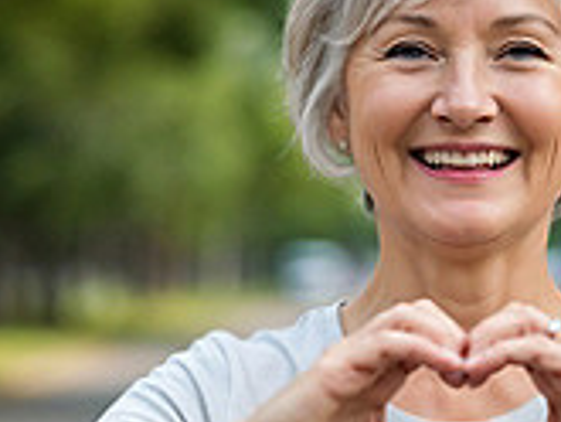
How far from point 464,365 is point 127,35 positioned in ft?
119

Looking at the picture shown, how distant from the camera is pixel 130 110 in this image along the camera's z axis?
5485 cm

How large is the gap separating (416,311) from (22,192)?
5145 cm

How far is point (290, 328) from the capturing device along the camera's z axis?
2528 millimetres

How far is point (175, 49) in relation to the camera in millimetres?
37857

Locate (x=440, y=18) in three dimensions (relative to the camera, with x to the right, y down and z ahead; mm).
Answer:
(122, -146, 2297)

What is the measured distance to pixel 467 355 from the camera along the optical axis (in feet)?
7.00

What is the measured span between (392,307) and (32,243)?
6312cm

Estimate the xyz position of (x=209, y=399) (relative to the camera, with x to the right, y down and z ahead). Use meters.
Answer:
(-0.06, 0.15, 2.46)

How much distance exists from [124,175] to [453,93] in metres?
52.3

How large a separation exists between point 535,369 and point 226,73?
2437 inches

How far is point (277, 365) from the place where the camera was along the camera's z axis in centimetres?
250

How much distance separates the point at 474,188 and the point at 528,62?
0.11m

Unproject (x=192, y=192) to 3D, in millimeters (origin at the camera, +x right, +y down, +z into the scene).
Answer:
(-1999, -423, 67862)

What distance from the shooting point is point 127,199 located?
56100 millimetres

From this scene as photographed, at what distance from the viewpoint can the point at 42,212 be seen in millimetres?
55260

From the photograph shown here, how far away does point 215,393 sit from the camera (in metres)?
2.47

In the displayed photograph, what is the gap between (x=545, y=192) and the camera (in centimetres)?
235
